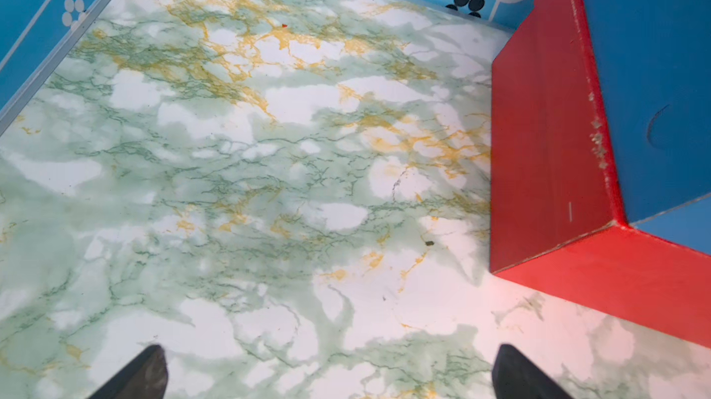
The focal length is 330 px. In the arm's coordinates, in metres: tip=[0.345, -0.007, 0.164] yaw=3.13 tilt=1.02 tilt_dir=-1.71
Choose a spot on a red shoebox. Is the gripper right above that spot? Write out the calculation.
Red shoebox: at (567, 246)
Going straight down, the gripper lands at: (280, 376)
Offset right in the picture ≈ 0.167 m
Offset up in the picture ≈ 0.064 m
Picture right, in the arm's axes = (cos(yaw), sin(yaw)) = (cos(3.13), sin(3.13)) = (-1.000, 0.012)
Picture up, in the arm's axes = (-sin(yaw), cos(yaw)) = (-0.012, -1.000)
Move = offset right × picture right + offset up × picture up = 0.167 × (-1.000, 0.012) + 0.064 × (-0.012, -1.000) = (-0.168, -0.062) m
Goal = tip + move = (0.345, -0.007) + (-0.168, -0.062) = (0.177, -0.069) m
Length of the move = √((-0.168)² + (-0.062)²) = 0.179 m
Lined up (within 0.02 m)? 0.179 ≥ 0.02, so no
